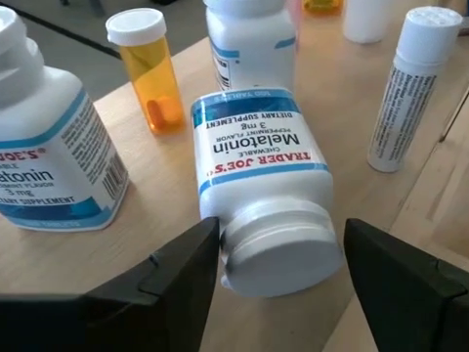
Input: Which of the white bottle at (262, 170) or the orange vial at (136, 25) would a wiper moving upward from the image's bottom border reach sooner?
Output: The white bottle.
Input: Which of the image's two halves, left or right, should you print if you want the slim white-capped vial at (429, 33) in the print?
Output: Right.
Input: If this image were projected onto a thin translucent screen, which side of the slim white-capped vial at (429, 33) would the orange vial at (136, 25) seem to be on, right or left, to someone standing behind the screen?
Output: Right.
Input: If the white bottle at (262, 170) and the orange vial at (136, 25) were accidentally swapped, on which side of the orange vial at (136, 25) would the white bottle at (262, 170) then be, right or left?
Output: Left.
